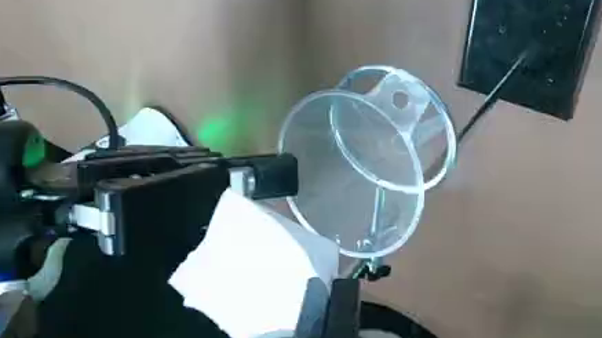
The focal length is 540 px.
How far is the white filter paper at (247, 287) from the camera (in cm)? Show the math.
Actual span ≈ 4.0 cm
Opposite edges: (221, 329), (290, 219)
Span in pixels = √((290 - 221)² + (329 - 219)²) = 130 px
Distance from the camera = focal length · actual span / span in pixels = 540 · 4.0 / 130 = 16.6 cm
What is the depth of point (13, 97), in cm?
136.3
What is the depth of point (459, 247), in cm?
77.0
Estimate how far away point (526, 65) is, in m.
0.57
